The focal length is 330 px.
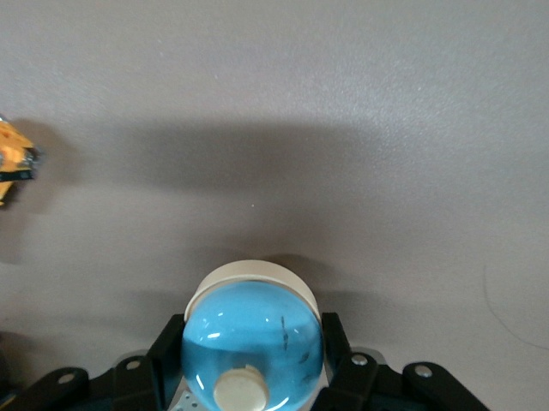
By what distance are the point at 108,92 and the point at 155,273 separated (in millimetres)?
91

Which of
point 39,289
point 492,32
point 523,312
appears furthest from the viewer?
point 39,289

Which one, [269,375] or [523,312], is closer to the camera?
[269,375]

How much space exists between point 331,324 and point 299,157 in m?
0.075

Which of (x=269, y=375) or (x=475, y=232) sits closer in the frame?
(x=269, y=375)

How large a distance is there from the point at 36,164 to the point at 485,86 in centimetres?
21.2

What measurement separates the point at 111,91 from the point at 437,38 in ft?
0.478

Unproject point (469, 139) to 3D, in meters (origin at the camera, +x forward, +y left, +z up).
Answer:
(0.143, -0.084, 0.029)

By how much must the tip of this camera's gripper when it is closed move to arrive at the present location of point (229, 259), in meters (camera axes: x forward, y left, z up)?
(0.002, 0.013, 0.034)

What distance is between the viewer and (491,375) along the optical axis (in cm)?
16.6

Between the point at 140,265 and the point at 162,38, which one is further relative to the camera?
the point at 140,265

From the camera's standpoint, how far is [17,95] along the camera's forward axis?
158mm

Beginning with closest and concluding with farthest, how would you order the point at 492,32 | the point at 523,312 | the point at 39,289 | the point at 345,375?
the point at 345,375 → the point at 492,32 → the point at 523,312 → the point at 39,289

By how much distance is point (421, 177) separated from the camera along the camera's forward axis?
149mm

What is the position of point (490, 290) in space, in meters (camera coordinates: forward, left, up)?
(0.156, -0.102, -0.040)

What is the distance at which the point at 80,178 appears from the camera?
0.538 feet

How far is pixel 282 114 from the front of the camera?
0.149 meters

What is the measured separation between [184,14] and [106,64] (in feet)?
0.140

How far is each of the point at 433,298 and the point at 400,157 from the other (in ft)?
0.232

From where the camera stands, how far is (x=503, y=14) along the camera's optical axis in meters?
0.132

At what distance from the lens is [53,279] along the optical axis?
0.178 meters

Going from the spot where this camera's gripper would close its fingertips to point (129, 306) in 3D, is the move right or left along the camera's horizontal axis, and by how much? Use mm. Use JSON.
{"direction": "left", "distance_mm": 68}

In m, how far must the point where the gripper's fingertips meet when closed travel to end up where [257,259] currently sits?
0.034

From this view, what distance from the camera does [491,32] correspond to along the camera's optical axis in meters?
0.134

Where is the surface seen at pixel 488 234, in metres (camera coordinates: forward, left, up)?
(0.151, -0.097, -0.013)

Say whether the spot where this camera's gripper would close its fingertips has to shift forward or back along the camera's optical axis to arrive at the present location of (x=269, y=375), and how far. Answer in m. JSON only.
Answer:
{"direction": "back", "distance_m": 0.046}

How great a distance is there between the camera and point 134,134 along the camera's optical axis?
0.157m
